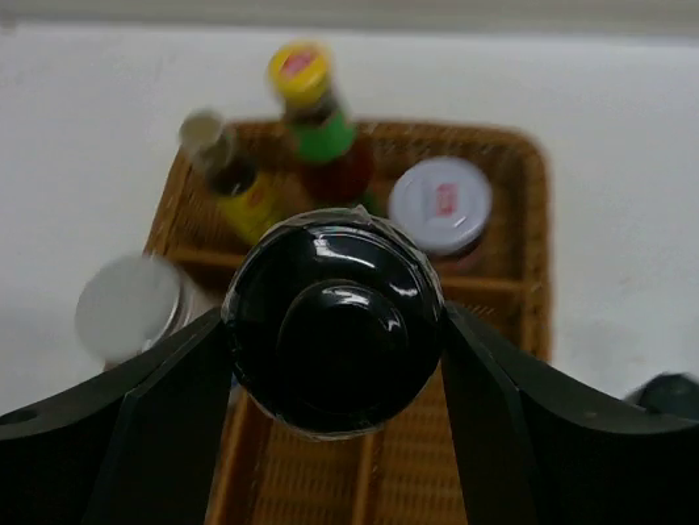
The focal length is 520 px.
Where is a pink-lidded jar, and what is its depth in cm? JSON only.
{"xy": [440, 199], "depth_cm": 32.3}
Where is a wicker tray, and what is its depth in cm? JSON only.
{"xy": [342, 507], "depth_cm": 34.4}
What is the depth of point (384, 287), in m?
0.13
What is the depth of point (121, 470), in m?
0.08
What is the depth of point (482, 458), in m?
0.10
